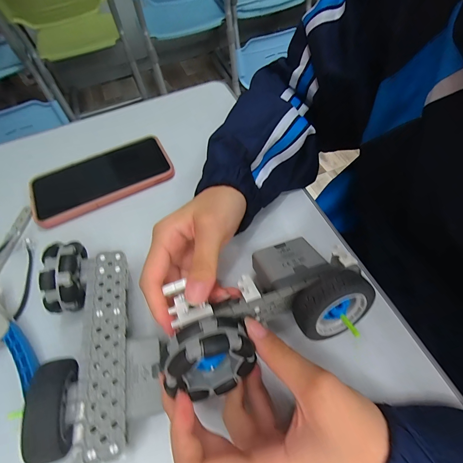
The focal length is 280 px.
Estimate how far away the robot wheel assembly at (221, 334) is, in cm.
20.8
